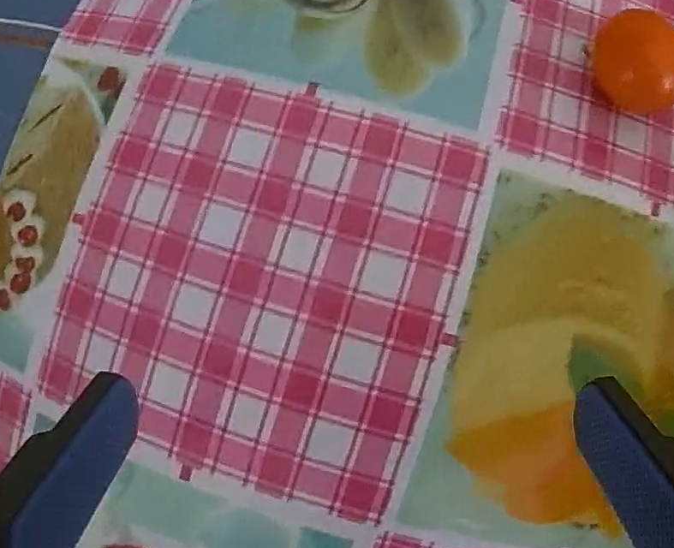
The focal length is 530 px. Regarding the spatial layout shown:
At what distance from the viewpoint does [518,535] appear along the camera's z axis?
14.2cm

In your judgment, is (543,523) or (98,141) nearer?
(543,523)

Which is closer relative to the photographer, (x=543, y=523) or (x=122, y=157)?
(x=543, y=523)

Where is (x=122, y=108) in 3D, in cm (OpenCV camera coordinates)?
(-7.6, -5.6, 16.6)

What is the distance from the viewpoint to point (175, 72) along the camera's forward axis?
0.167m

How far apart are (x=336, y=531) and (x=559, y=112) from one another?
0.151 metres

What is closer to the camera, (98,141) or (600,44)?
(600,44)

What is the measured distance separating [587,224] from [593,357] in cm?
4.2

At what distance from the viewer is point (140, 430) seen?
153 mm

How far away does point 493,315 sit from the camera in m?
0.152

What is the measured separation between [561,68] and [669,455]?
13.5 centimetres

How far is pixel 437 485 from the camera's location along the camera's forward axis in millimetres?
146

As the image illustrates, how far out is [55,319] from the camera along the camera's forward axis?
15.9 cm

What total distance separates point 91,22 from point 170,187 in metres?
0.082

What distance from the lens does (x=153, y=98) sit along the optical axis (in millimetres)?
166

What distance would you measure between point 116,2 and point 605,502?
0.250 metres

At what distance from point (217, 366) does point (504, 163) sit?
0.108 metres

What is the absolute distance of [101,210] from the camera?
16.2 cm

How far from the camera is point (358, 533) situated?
14.6 cm

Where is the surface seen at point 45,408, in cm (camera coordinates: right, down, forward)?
(-9.8, 4.8, 15.5)

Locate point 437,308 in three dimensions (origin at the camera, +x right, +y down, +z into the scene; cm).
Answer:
(2.9, 1.0, 15.3)
